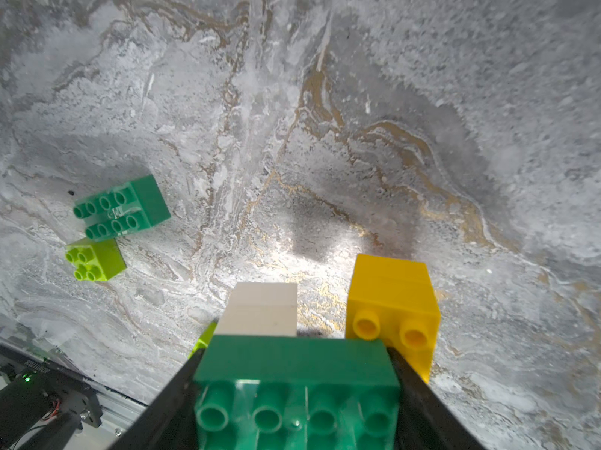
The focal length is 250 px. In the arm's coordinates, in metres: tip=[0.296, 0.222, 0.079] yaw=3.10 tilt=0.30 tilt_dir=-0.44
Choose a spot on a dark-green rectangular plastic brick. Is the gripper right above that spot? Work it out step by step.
Dark-green rectangular plastic brick: pixel (296, 393)
Spot straight below the gripper: (299, 363)
Offset right in the picture: about 0.004 m
Offset up in the picture: about 0.012 m (measured in the arm's xy plane; from this camera angle, the point appears below the landing spot)
Picture right, in the arm's axes = (cos(yaw), sin(yaw)) = (cos(3.10), sin(3.10)) = (-0.999, 0.042)
Picture up, in the arm's axes = (-sin(yaw), cos(yaw)) = (-0.042, -0.999)
Move = offset right * picture right + offset up * picture up = 0.004 * (-0.999, 0.042) + 0.012 * (-0.042, -0.999) = (-0.005, -0.012) m
Goal = tip + move = (0.296, 0.222) + (-0.005, -0.012) = (0.291, 0.210) m
Length of the move = sqrt((-0.005)^2 + (-0.012)^2) = 0.013 m
Lined up (within 0.02 m)? 0.013 < 0.02, so yes
